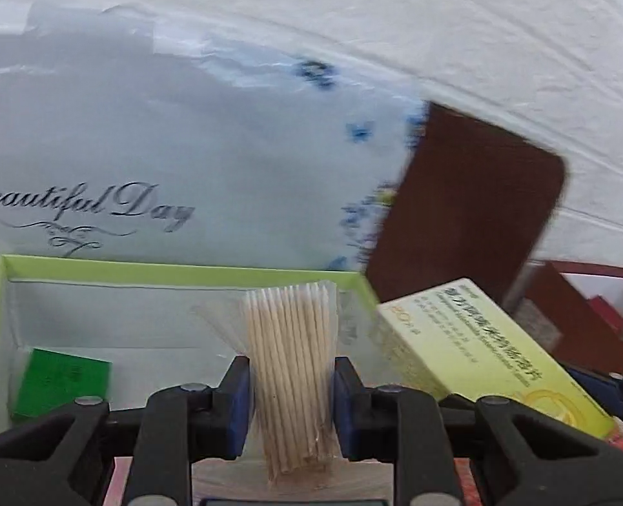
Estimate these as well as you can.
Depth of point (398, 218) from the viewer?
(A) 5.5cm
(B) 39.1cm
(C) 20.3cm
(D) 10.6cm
B
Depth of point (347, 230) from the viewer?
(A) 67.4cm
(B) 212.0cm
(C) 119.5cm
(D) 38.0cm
D
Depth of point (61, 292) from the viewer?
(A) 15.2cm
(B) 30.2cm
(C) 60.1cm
B
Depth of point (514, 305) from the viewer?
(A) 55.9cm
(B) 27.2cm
A
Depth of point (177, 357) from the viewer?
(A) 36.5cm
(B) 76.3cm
A
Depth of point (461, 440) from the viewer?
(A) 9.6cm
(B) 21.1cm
A
